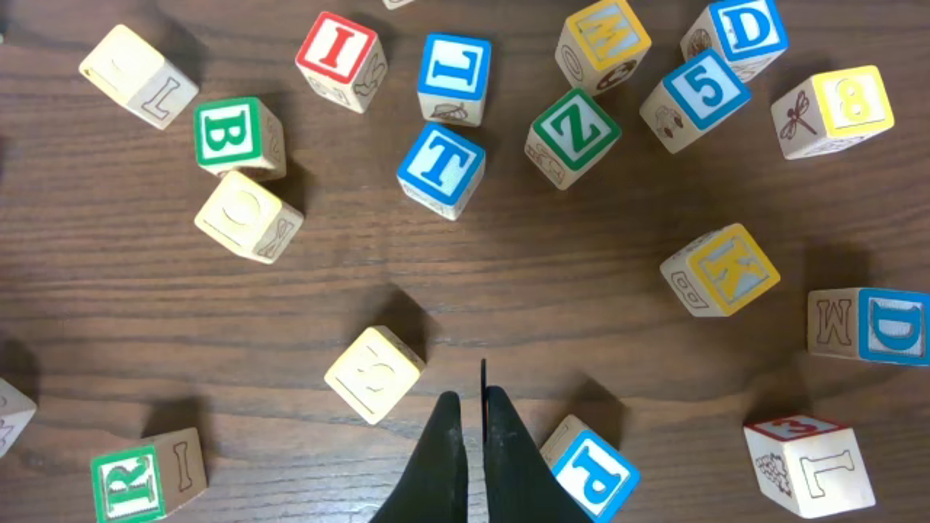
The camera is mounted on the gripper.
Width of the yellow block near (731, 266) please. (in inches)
Close to 1.1 inches.
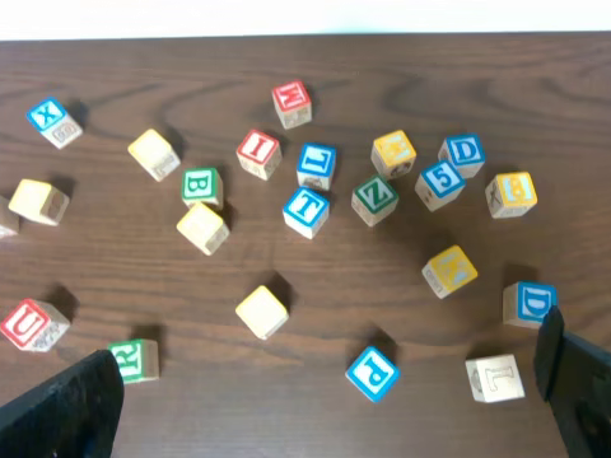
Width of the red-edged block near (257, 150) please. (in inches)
Close to 1.5 inches.
